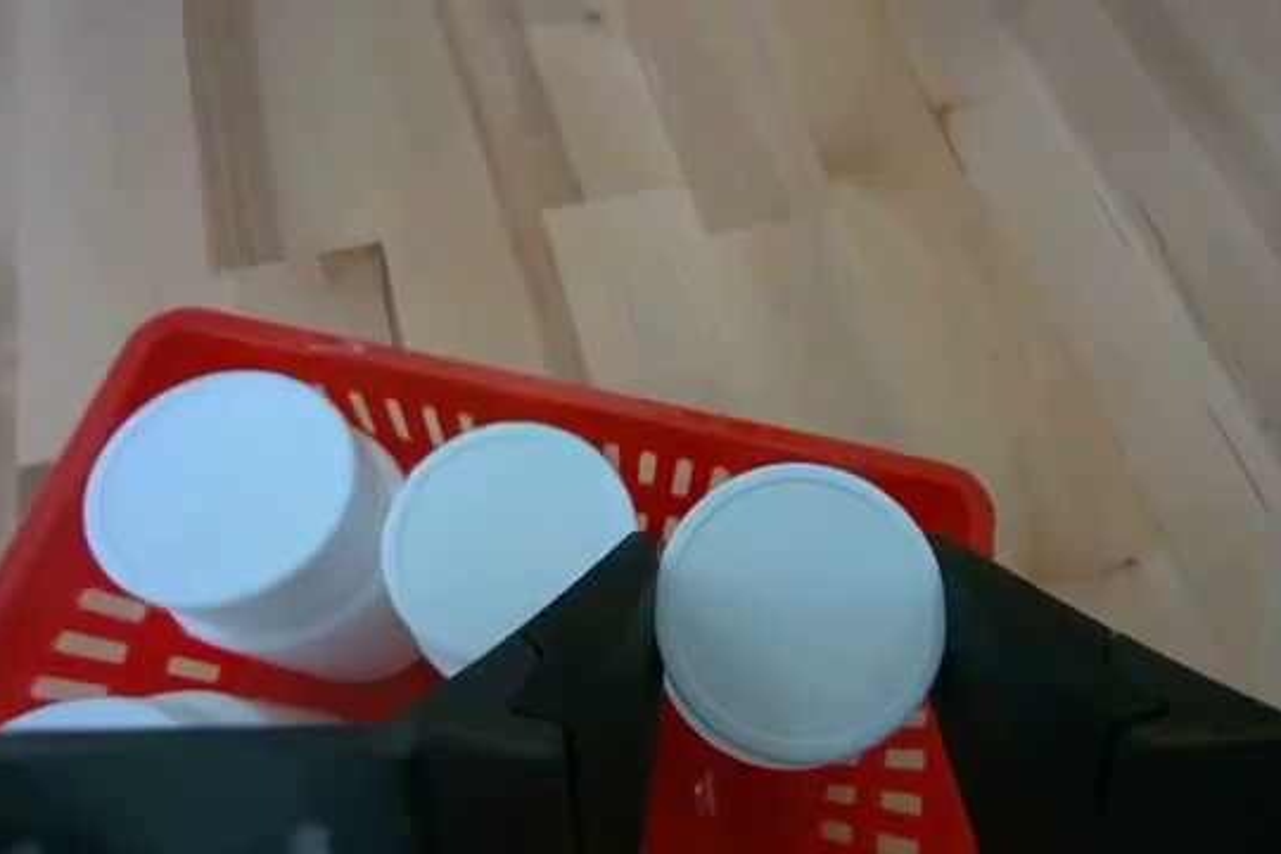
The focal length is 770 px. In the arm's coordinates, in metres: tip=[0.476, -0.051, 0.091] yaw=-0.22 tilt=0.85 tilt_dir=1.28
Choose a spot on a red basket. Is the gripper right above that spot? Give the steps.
Red basket: at (58, 639)
Spot straight below the gripper: (791, 568)
Error right in the image ≈ -0.111 m
Error up in the image ≈ -0.007 m
Image right, in the arm's axes = (cos(yaw), sin(yaw)) = (cos(-0.22), sin(-0.22)) = (0.976, -0.218)
Image up, in the arm's axes = (-sin(yaw), cos(yaw)) = (0.218, 0.976)
Move = error right × image right + error up × image up = -0.111 × (0.976, -0.218) + (-0.007) × (0.218, 0.976) = (-0.110, 0.017) m
Goal = tip + move = (0.476, -0.051) + (-0.110, 0.017) = (0.366, -0.034) m
Distance to move = √((-0.110)² + 0.017²) = 0.111 m
Lined up (within 0.02 m)? 0.111 ≥ 0.02, so no
